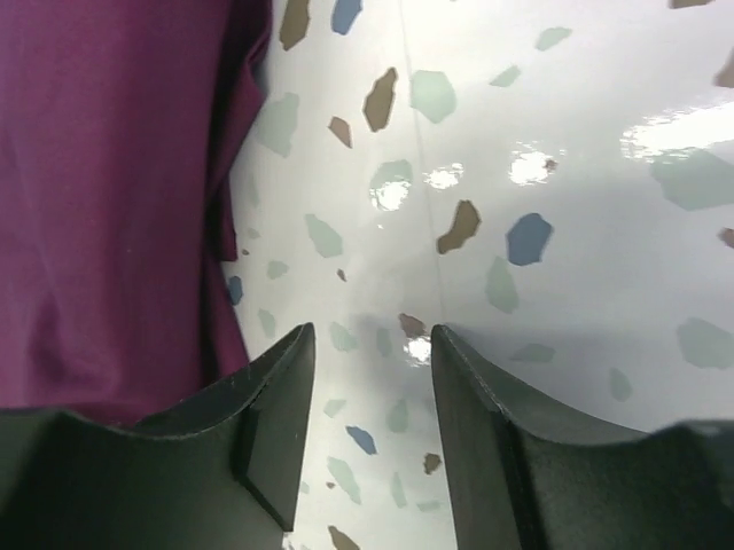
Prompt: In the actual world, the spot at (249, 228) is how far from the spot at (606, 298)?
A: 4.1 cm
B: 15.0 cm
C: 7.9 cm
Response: B

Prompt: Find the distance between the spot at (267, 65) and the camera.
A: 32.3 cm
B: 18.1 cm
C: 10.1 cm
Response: B

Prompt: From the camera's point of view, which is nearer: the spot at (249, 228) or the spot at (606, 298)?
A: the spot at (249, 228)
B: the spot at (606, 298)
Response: B

